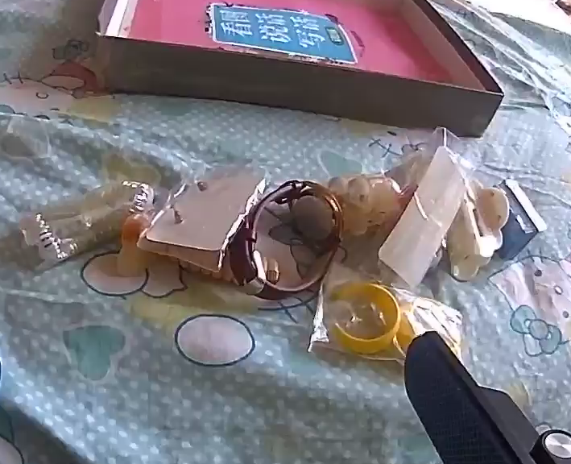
- camera range to the point at [515, 256]: 0.312 metres
- the point at [45, 279] to the point at [80, 63] dist: 0.184 metres
- the point at [351, 236] camera distance: 0.268 metres
- distance from camera to the point at [444, 448]: 0.097 metres
- lens-to-point at [560, 287] distance: 0.301 metres
- the point at [560, 287] ↔ the point at [426, 325] distance: 0.126 metres
